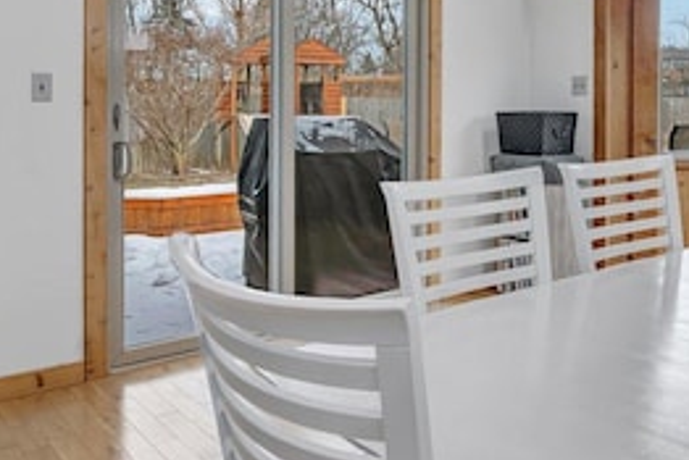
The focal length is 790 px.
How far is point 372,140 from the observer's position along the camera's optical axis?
14.8ft

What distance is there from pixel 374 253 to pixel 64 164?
174 centimetres

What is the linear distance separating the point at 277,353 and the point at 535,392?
2.05 feet

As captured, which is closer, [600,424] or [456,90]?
[600,424]

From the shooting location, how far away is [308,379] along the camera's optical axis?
89 centimetres

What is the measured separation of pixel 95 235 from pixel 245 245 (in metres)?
0.79

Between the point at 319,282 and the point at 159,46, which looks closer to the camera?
the point at 159,46

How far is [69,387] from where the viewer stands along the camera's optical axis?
3666mm

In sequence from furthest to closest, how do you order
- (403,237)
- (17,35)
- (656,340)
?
(17,35)
(403,237)
(656,340)

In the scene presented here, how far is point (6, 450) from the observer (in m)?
3.09

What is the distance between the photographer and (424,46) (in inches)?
179

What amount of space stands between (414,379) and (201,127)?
129 inches

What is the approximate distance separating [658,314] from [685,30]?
3.39m

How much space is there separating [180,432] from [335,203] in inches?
63.6

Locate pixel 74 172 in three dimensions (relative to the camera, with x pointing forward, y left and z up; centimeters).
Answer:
(359, 112, 27)

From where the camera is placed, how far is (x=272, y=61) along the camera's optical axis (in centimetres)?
408

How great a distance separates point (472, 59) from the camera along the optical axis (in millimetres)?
4694

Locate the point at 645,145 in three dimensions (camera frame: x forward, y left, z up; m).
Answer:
(4.49, -1.79, 0.49)

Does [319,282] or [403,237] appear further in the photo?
[319,282]

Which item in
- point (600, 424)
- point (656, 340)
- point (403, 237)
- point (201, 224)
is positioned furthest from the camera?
point (201, 224)

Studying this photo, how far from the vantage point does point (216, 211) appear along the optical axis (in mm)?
4094

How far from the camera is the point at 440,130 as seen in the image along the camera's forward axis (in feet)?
15.1

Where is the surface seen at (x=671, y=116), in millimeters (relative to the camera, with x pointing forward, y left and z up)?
(4636, -2028, 689)
